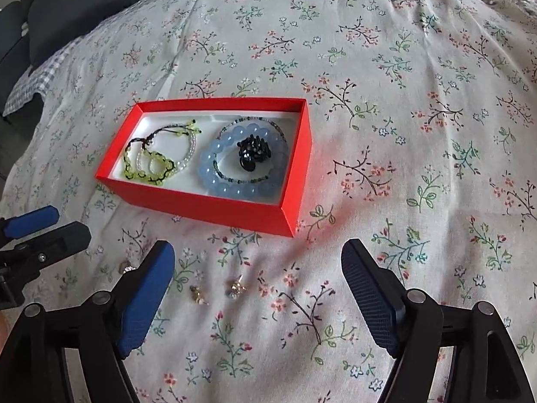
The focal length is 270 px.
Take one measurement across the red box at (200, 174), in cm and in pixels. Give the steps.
Actual size ≈ 10.5 cm
Edges: (193, 218), (214, 98)
Size in pixels = √((214 − 193)² + (218 − 98)²) = 122 px
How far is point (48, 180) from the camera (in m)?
0.33
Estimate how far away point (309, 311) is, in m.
0.17
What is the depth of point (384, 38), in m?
0.27
